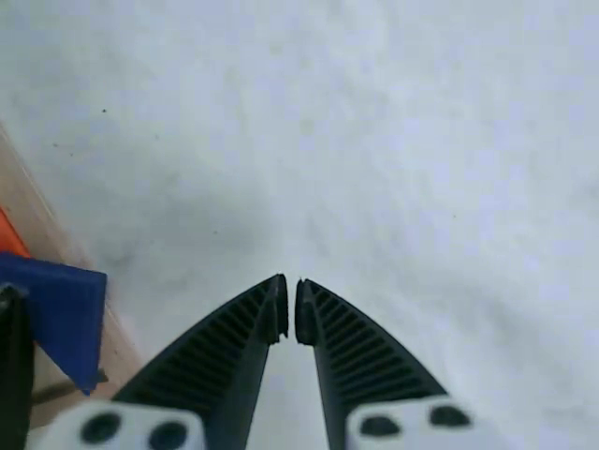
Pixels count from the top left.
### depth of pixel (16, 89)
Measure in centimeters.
About 14.9cm

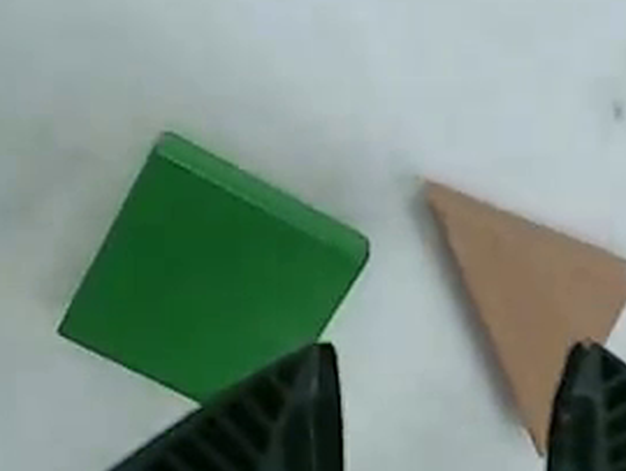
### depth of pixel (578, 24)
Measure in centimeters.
About 14.8cm

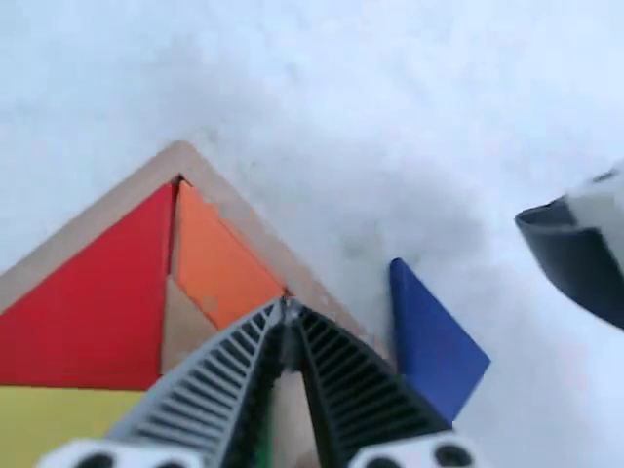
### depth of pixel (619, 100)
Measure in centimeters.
About 16.1cm

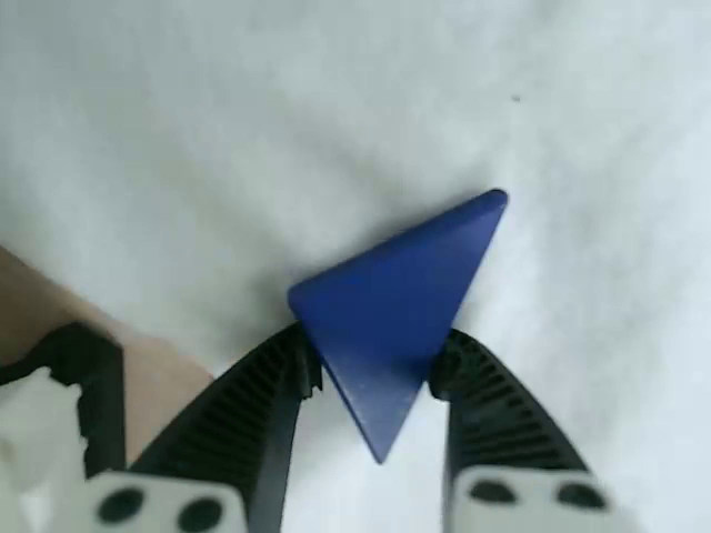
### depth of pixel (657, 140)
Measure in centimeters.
About 11.1cm

